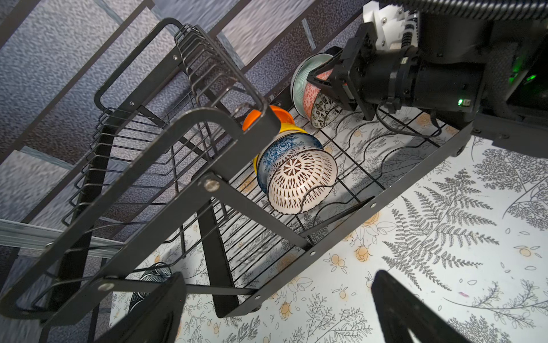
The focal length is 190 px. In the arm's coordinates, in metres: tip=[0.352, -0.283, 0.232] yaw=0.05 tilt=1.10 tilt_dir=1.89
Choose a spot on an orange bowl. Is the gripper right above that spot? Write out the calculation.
Orange bowl: pixel (286, 117)
Spot straight below the gripper: (352, 293)
Error right in the image ≈ -0.050 m
Error up in the image ≈ 0.259 m
Image right, in the arm's axes = (cos(yaw), sin(yaw)) = (cos(0.05), sin(0.05)) = (0.999, 0.050)
Image up, in the arm's axes = (-sin(yaw), cos(yaw)) = (-0.050, 0.999)
Move = error right * image right + error up * image up = -0.050 * (0.999, 0.050) + 0.259 * (-0.050, 0.999) = (-0.063, 0.256) m
New position = tip + move = (0.352, -0.283) + (-0.063, 0.256) = (0.289, -0.027) m
Distance to move = sqrt((-0.063)^2 + 0.256^2) = 0.264 m
Lined up (within 0.02 m)? 0.264 >= 0.02, so no
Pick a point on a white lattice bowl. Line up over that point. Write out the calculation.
White lattice bowl: pixel (303, 170)
Spot straight below the gripper: (352, 293)
Error right in the image ≈ -0.038 m
Error up in the image ≈ 0.167 m
Image right, in the arm's axes = (cos(yaw), sin(yaw)) = (cos(0.05), sin(0.05)) = (0.999, 0.050)
Image up, in the arm's axes = (-sin(yaw), cos(yaw)) = (-0.050, 0.999)
Move = error right * image right + error up * image up = -0.038 * (0.999, 0.050) + 0.167 * (-0.050, 0.999) = (-0.046, 0.165) m
New position = tip + move = (0.352, -0.283) + (-0.046, 0.165) = (0.306, -0.118) m
Distance to move = sqrt((-0.046)^2 + 0.165^2) = 0.171 m
Lined up to begin with (within 0.02 m)? 0.171 >= 0.02, so no
